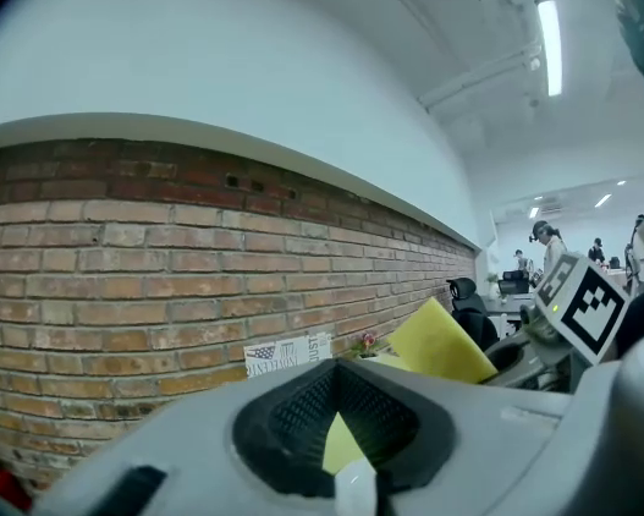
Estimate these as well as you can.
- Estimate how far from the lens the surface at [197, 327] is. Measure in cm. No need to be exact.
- ~38 cm
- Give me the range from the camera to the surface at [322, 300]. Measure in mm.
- ~609 mm
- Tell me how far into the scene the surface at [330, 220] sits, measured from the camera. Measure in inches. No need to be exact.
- ~27 in
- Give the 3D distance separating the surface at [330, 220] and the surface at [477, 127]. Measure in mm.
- ~2940 mm
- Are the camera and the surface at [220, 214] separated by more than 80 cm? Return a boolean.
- false
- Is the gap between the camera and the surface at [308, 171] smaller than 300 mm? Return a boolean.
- false
